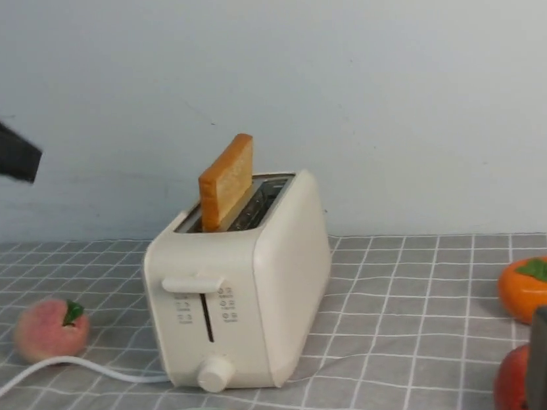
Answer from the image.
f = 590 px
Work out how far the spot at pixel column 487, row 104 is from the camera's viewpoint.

29.9 inches

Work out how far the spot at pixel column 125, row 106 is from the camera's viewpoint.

36.3 inches

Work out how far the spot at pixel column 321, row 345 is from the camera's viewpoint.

26.0 inches

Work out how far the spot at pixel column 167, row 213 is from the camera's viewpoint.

38.8 inches

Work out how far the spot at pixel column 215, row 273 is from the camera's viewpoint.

21.2 inches

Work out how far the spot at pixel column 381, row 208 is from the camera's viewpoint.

34.3 inches

